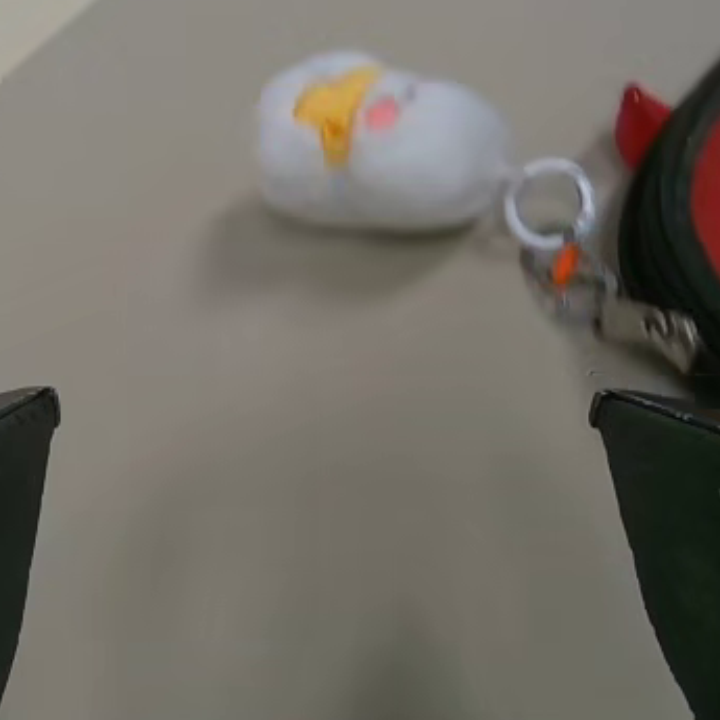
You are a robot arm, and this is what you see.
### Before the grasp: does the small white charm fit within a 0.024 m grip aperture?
no

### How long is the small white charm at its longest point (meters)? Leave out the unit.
0.061

